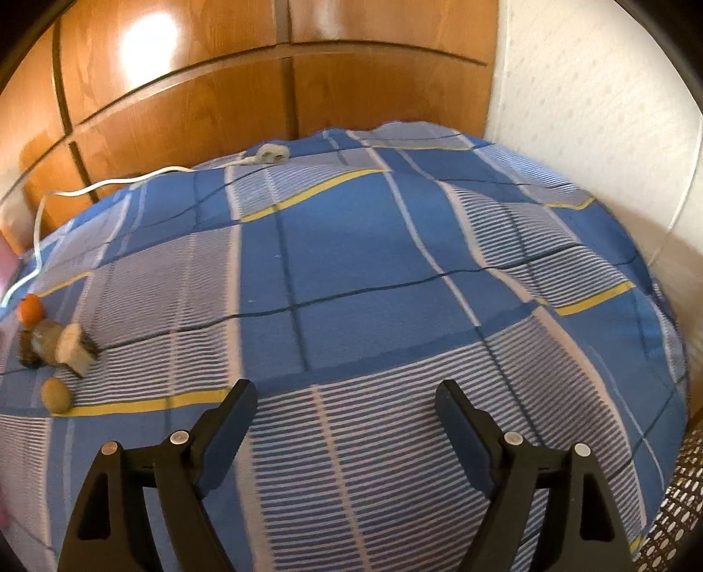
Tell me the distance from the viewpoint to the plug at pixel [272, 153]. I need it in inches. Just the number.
10.7
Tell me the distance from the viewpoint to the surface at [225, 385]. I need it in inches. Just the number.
4.8
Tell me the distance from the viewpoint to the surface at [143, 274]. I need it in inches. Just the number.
7.2
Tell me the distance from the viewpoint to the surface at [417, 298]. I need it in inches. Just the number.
6.2
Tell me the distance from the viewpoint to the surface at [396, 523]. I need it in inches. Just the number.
3.2
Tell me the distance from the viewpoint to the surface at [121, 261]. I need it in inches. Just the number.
7.6
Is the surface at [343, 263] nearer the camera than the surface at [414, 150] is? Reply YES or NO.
YES
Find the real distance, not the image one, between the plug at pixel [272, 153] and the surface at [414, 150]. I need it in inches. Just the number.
7.5
